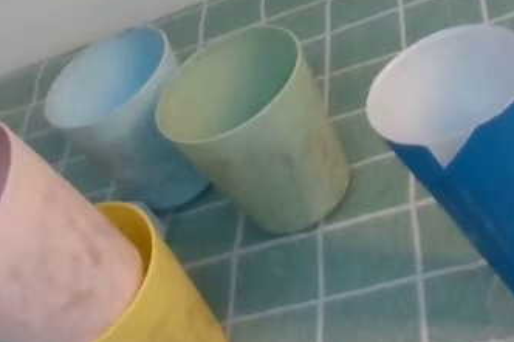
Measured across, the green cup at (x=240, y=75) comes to three inches.
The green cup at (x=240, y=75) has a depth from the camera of nineteen inches.
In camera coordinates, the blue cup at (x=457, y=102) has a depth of thirteen inches.
